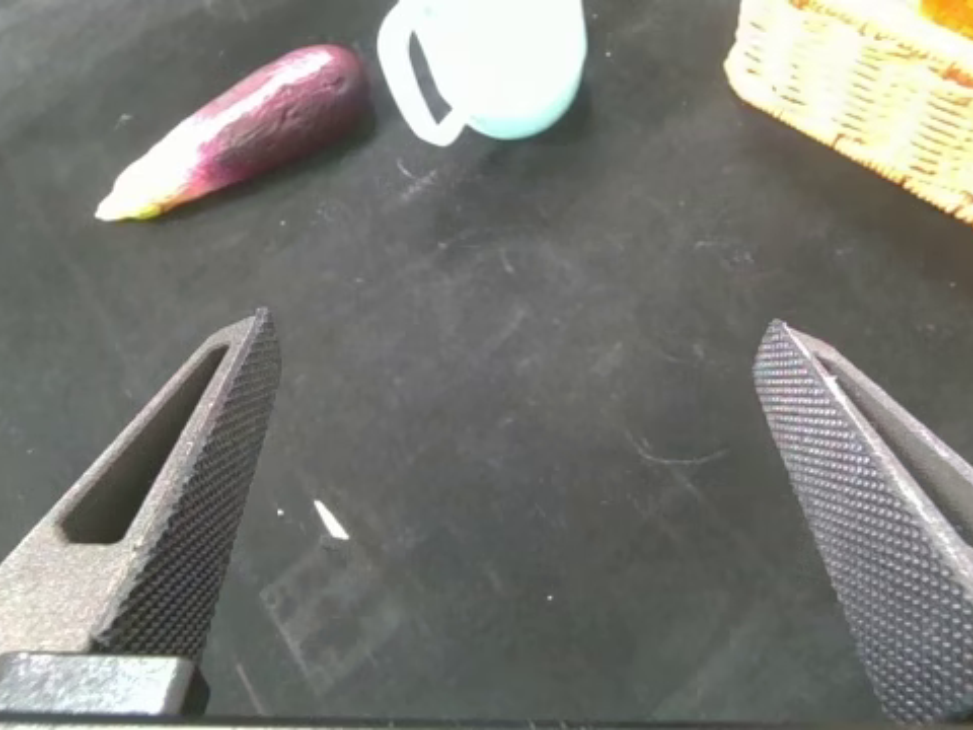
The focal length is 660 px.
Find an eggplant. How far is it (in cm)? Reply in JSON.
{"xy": [294, 108], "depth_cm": 33.1}
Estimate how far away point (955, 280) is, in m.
0.25
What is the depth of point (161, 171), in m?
0.35
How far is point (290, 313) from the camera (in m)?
0.32
